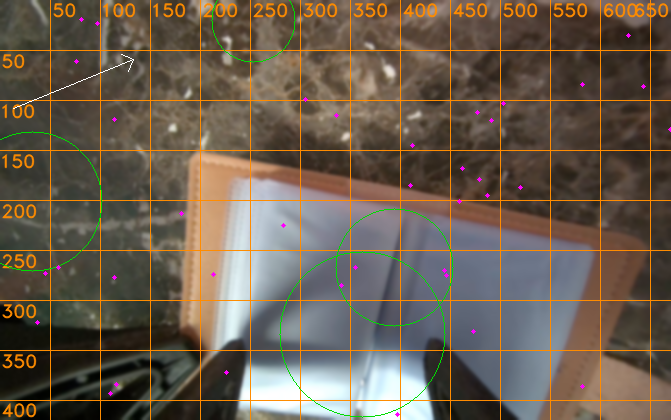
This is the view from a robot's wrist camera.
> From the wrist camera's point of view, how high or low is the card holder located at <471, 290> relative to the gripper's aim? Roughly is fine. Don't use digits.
up by three centimetres
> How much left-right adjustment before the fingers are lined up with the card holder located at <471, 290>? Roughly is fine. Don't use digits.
right by five centimetres
